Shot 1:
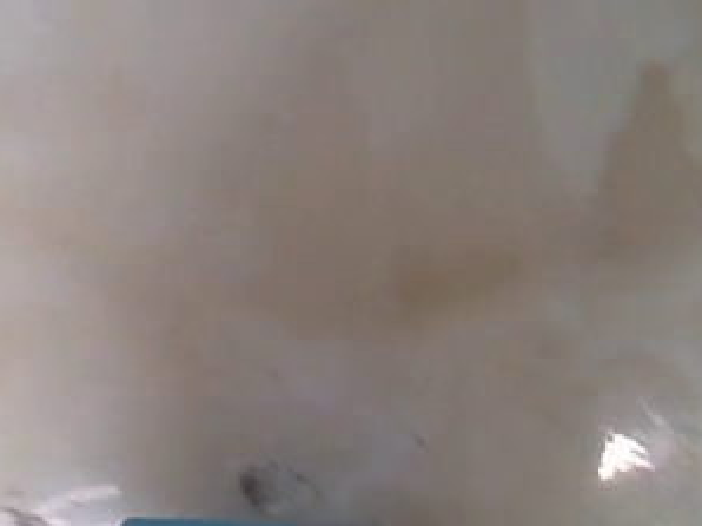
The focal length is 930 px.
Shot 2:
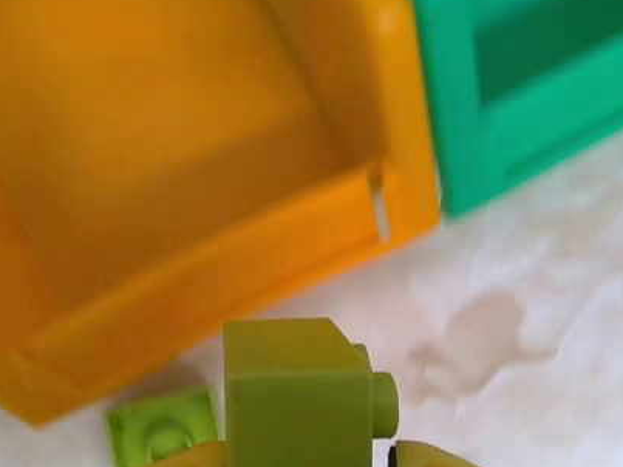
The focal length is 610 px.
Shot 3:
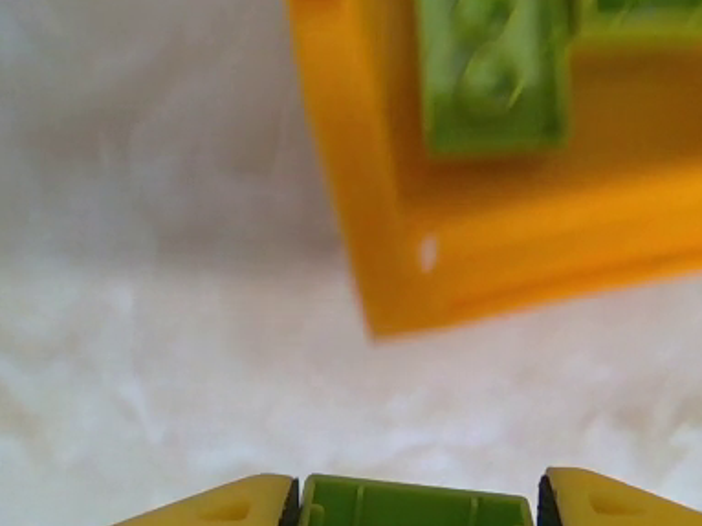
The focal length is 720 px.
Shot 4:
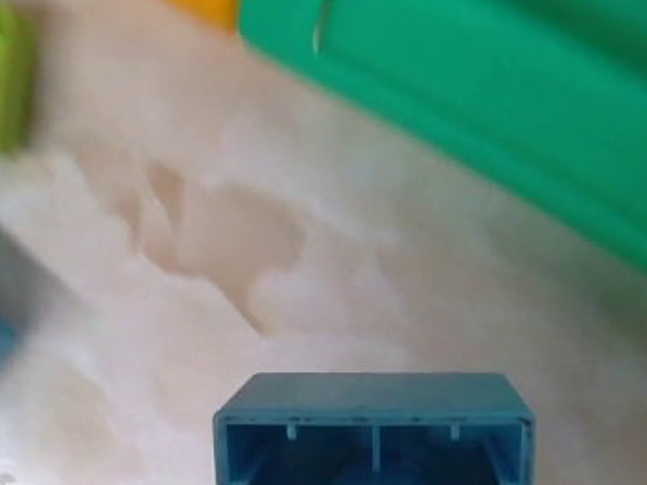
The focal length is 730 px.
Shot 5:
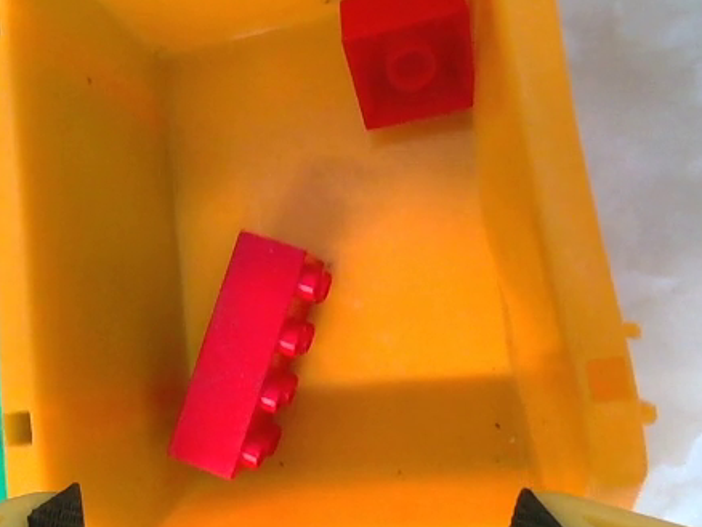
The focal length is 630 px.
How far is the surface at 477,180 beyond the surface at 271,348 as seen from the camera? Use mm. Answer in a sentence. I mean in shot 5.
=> The camera's distance to the surface at 477,180 is greater than its distance to the surface at 271,348 by 28mm.
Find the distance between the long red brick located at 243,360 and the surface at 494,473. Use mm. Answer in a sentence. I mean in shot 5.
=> Between the long red brick located at 243,360 and the surface at 494,473, the distance is 78mm.
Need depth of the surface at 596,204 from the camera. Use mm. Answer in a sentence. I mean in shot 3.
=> The surface at 596,204 sits 126mm from the camera.
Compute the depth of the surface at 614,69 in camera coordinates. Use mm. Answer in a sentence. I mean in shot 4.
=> Seen from the camera, the surface at 614,69 lies at a depth of 116mm.
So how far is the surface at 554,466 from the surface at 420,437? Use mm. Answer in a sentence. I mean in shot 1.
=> The direct distance between the surface at 554,466 and the surface at 420,437 works out to 15mm.
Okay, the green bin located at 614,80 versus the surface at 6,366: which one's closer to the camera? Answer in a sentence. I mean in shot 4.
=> Between the green bin located at 614,80 and the surface at 6,366, the lens is nearest to the green bin located at 614,80.
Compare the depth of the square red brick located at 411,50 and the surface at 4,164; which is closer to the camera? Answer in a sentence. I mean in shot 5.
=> Of the surface at 4,164 and the square red brick located at 411,50, the one nearer the lens is the surface at 4,164.
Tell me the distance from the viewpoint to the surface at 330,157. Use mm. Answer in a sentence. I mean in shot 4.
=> In camera coordinates, the surface at 330,157 has a depth of 165mm.
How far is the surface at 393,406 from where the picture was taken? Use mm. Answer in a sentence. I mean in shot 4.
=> The surface at 393,406 appears at a camera distance of 76mm.
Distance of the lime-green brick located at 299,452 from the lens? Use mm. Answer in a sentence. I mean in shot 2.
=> In camera coordinates, the lime-green brick located at 299,452 has a depth of 77mm.
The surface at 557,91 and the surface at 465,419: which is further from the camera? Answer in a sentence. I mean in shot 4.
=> Between the surface at 557,91 and the surface at 465,419, the one lying at greater depth is the surface at 557,91.
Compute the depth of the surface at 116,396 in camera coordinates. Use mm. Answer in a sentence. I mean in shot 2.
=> The surface at 116,396 has a depth from the camera of 183mm.
